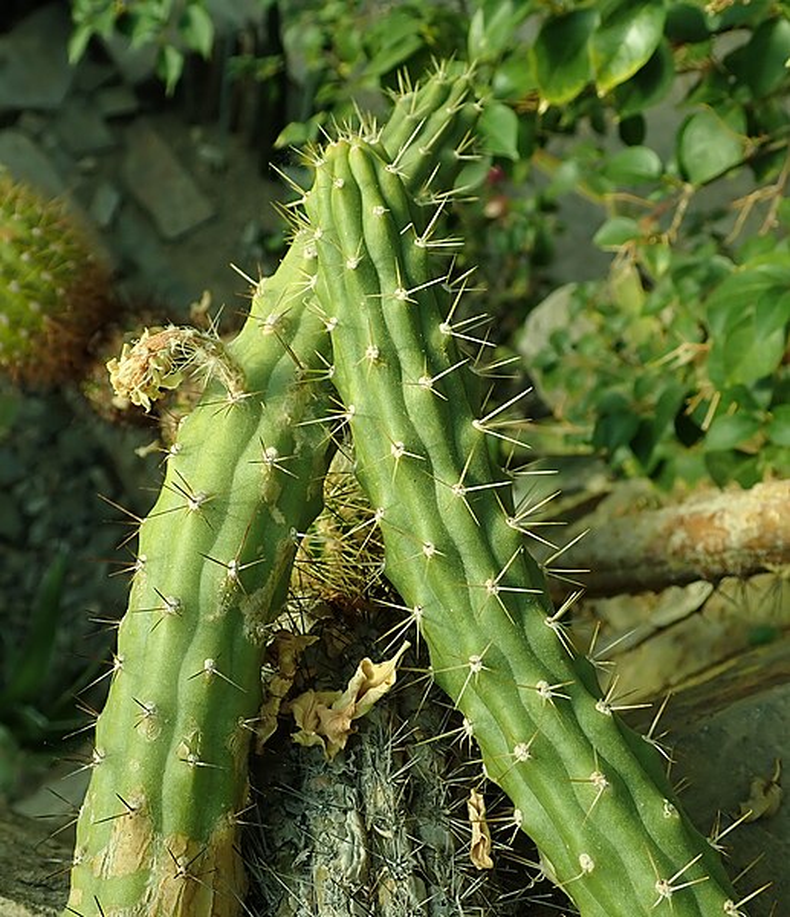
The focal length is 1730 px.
[request] depth of the green leaf at pixel (564, 55)
(a) 17.4 centimetres
(b) 37.4 centimetres
(c) 171.6 centimetres
(d) 80.1 centimetres
[reply] d
[request] Depth to pixel (324, 743), please.
(a) 67.8 centimetres
(b) 33.4 centimetres
(c) 137.5 centimetres
[reply] a
[request] Quick one: depth of pixel (123, 757)?
(a) 64.4 centimetres
(b) 104.5 centimetres
[reply] a
